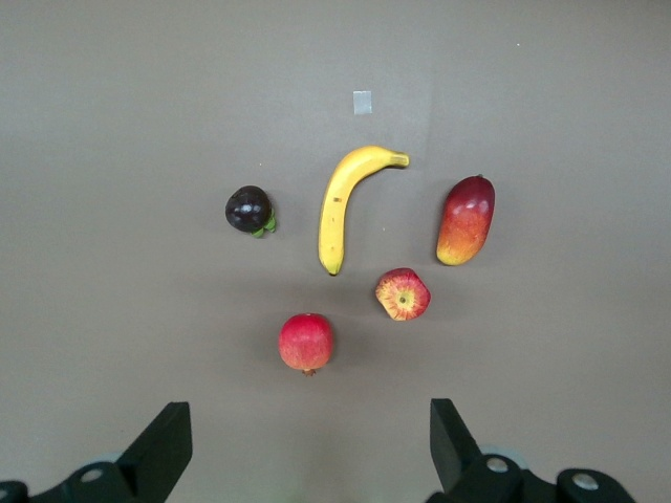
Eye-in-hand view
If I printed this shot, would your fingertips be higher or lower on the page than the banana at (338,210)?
lower

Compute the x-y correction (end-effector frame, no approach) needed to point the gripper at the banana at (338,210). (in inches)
0.3 in to the right, 3.5 in up

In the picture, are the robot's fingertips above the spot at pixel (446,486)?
yes

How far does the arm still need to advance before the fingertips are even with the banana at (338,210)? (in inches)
15.0 in

